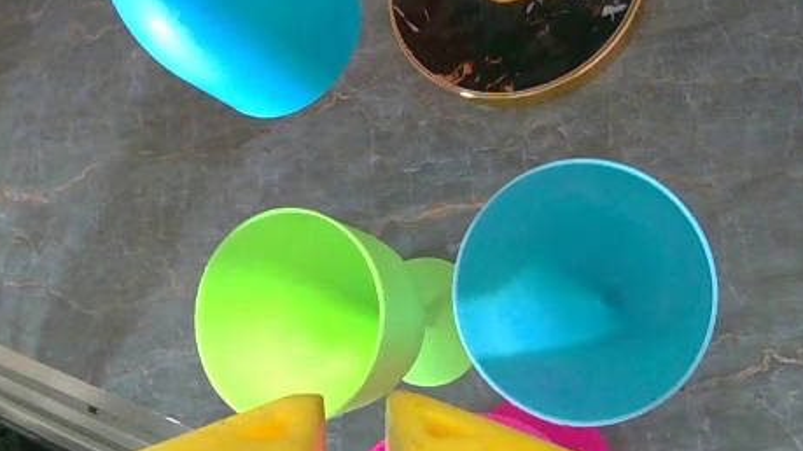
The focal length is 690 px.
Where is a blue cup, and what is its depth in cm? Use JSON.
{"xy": [586, 275], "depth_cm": 31.1}
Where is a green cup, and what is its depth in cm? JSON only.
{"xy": [310, 306], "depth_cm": 33.4}
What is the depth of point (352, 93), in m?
0.461
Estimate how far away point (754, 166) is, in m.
0.351
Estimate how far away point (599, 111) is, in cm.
39.1
